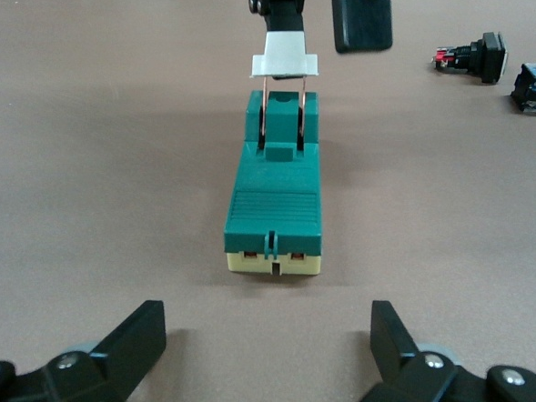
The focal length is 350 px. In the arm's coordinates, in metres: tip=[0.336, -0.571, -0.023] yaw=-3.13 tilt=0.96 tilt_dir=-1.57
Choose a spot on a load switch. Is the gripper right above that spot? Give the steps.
Load switch: pixel (272, 204)
Where the gripper would land: (266, 320)
Offset right in the picture ≈ 0.003 m
Offset up in the picture ≈ 0.035 m
Picture right, in the arm's axes = (cos(yaw), sin(yaw)) = (cos(-3.13), sin(-3.13)) = (-1.000, -0.012)
Picture up, in the arm's axes = (-sin(yaw), cos(yaw)) = (0.012, -1.000)
Move = offset right * picture right + offset up * picture up = 0.003 * (-1.000, -0.012) + 0.035 * (0.012, -1.000) = (-0.003, -0.035) m
Target = tip + move = (0.336, -0.571) + (-0.003, -0.035) = (0.333, -0.606) m
Length of the move = sqrt((-0.003)^2 + (-0.035)^2) = 0.035 m
Lined up (within 0.02 m)? 0.035 >= 0.02, so no
